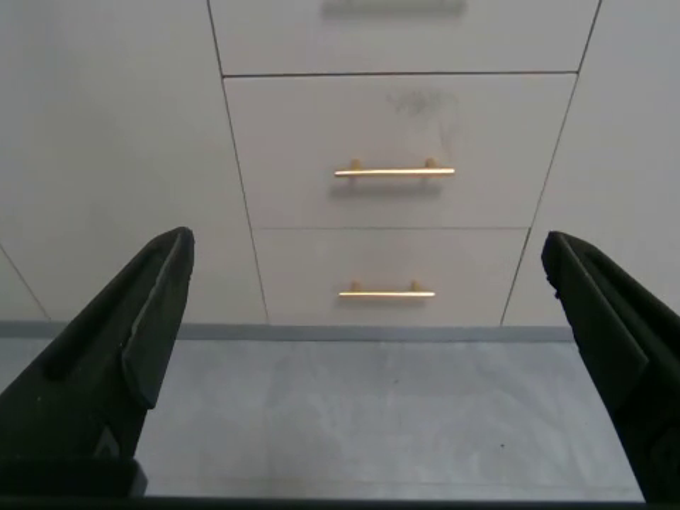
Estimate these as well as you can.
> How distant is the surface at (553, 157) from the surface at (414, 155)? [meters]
0.192 meters
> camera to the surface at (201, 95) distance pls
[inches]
22.5 inches
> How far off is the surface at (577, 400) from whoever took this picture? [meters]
0.818 meters
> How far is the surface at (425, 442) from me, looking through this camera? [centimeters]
76.2 centimeters
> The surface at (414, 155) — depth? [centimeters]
63.2 centimeters
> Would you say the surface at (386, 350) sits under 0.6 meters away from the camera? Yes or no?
No
